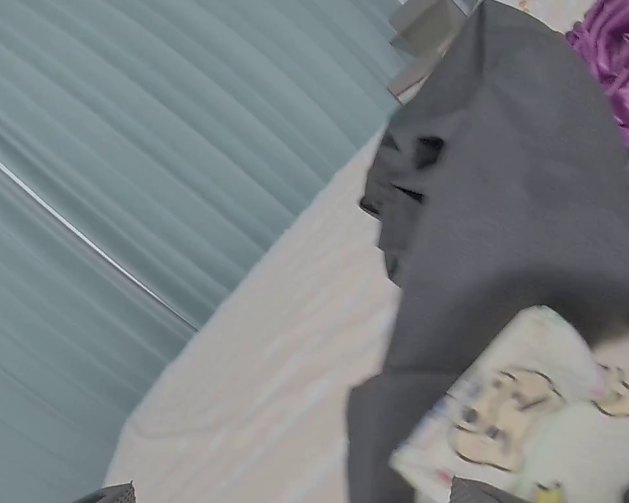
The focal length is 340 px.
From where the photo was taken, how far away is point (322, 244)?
59.7 cm

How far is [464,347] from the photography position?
116mm

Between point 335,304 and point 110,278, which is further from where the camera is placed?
point 110,278

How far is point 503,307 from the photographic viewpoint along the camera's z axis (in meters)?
0.111

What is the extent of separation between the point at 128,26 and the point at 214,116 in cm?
50.6

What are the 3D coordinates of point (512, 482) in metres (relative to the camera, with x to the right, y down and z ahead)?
(0.073, 0.078, 0.093)

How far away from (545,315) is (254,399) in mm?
327

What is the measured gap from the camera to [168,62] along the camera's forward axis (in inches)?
44.83

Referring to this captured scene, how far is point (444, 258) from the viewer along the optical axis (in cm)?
12.7

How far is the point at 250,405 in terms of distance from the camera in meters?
0.352

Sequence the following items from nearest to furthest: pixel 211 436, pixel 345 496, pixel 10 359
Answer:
1. pixel 345 496
2. pixel 211 436
3. pixel 10 359

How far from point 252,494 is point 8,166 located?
141.0 centimetres

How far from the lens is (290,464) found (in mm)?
227

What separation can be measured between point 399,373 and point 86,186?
4.266 ft

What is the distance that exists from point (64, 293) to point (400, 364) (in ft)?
4.357

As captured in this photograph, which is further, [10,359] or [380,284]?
[10,359]

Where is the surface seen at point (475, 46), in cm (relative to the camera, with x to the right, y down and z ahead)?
(10.7, -14.0, 20.4)

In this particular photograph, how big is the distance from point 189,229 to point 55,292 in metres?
0.566

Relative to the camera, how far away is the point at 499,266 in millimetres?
113

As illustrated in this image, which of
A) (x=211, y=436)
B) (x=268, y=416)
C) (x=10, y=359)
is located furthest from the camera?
(x=10, y=359)

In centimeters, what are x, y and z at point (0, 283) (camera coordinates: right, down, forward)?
(-118.5, 6.3, 96.5)

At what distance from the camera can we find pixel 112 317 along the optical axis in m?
1.105
